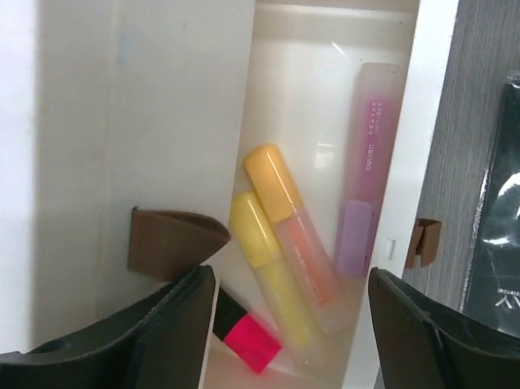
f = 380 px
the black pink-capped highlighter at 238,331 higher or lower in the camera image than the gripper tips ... lower
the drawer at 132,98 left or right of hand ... left
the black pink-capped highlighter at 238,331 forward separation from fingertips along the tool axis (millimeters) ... 25
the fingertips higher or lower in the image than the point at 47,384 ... higher
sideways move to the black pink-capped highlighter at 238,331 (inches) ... left 1.4
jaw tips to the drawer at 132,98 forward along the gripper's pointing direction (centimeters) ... 1.3
